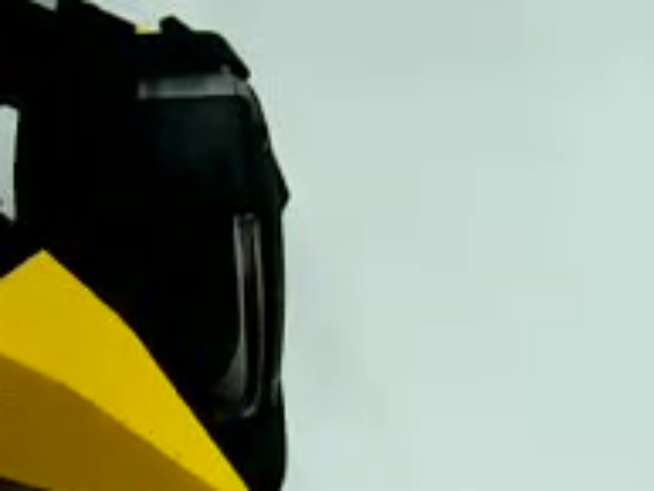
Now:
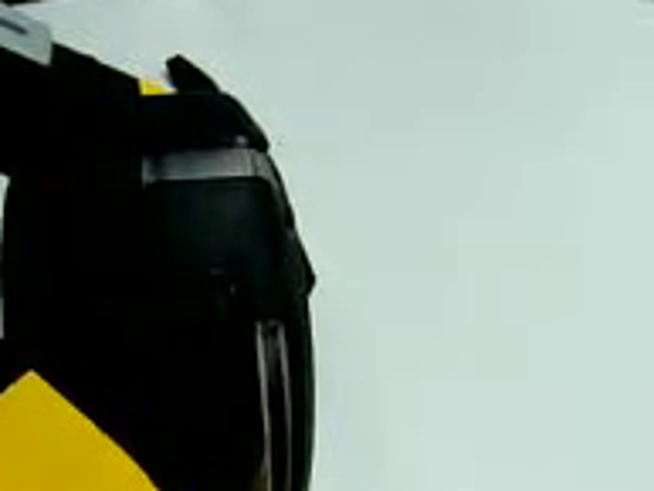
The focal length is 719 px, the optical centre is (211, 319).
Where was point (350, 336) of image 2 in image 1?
[334, 275]
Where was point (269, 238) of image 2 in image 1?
[246, 148]
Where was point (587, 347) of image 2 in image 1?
[559, 292]
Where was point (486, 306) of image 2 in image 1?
[463, 252]
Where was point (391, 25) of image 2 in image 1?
out of view
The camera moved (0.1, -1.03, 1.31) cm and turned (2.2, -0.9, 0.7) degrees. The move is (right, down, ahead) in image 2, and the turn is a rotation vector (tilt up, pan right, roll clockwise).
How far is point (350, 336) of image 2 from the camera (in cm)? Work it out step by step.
Match in image 1: (334, 275)
Lens distortion: small
Without the rotation = (334, 275) rotated by (-2.2, 0.9, -0.7) degrees = (345, 301)
Parallax in y = 301 - 336 = -35 px
Pixels from centre = 301 - 319 = -18 px
Depth = (focal length * move down - pixels from centre * move ahead) / parallax = (719 * (-1.03) - (-18) * 1.31) / (-35) = (-740.57 - (-23.58)) / (-35) = -716.99 / (-35) = 20.5 cm
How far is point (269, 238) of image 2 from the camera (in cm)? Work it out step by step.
Match in image 1: (246, 148)
Lens distortion: small
Without the rotation = (246, 148) rotated by (-2.2, 0.9, -0.7) degrees = (255, 176)
Parallax in y = 176 - 238 = -62 px
Pixels from centre = 176 - 319 = -143 px
Depth = (focal length * move down - pixels from centre * move ahead) / parallax = (719 * (-1.03) - (-143) * 1.31) / (-62) = (-740.57 - (-187.33)) / (-62) = -553.24 / (-62) = 8.9 cm
